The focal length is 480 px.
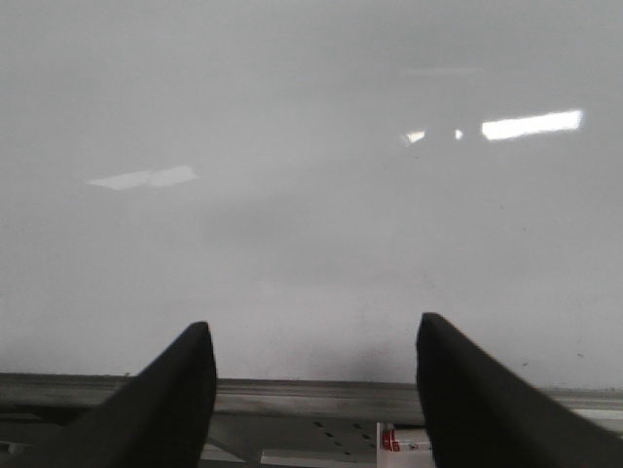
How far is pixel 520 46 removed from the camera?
18.5 cm

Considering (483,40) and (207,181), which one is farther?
(207,181)

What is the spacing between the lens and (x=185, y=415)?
0.302ft

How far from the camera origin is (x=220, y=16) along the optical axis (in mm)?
219

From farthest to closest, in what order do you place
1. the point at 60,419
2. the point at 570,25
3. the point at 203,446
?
the point at 60,419 → the point at 570,25 → the point at 203,446

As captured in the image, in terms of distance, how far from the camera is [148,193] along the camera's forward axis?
24.2cm

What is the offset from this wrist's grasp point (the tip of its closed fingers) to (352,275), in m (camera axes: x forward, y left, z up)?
(0.103, -0.017, 0.008)

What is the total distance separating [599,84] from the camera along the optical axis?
0.179 meters

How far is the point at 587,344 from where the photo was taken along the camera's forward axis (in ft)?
0.655

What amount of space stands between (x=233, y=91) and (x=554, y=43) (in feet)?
0.443

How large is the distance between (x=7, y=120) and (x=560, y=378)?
0.301m

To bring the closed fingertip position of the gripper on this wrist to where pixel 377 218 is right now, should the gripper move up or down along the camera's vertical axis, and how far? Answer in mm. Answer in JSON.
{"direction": "up", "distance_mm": 34}

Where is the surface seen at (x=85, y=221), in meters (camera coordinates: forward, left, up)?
(0.255, 0.122, 0.001)

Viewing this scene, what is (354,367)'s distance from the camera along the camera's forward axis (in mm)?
232

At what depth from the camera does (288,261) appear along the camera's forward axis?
8.98 inches

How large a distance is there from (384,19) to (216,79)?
0.268ft

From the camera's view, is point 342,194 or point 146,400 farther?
point 342,194

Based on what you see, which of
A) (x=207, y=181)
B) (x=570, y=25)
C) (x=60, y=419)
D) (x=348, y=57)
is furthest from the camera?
(x=60, y=419)

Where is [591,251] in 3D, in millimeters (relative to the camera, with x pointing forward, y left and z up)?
(191, -110, -11)

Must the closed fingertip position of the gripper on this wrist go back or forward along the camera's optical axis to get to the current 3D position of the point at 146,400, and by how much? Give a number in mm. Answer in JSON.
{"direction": "back", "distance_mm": 38}

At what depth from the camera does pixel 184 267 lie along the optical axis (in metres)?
0.245

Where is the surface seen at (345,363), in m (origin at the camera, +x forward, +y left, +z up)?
(0.233, -0.015, -0.068)

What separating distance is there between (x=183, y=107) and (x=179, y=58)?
0.023 meters

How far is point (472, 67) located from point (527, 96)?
0.024m

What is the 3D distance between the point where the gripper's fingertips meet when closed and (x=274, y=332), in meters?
0.127

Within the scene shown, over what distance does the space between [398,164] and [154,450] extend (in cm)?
15.3

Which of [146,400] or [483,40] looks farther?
[483,40]
